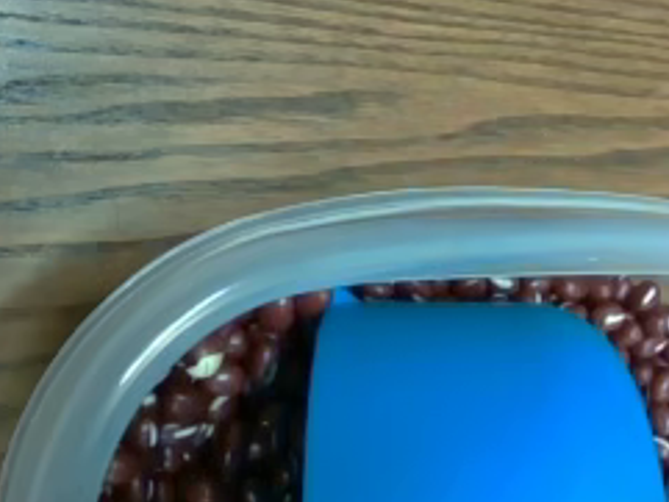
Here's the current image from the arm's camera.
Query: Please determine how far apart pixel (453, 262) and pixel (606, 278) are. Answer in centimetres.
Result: About 6.5 cm, straight-line.
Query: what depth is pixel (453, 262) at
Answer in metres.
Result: Close to 0.131 m.
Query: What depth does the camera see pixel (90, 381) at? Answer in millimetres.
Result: I'd estimate 108 mm.
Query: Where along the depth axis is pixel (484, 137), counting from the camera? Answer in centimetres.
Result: Pixel (484, 137) sits about 21.5 cm away.
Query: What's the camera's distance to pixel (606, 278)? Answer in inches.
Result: Its depth is about 7.2 in.
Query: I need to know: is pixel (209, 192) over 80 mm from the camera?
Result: Yes
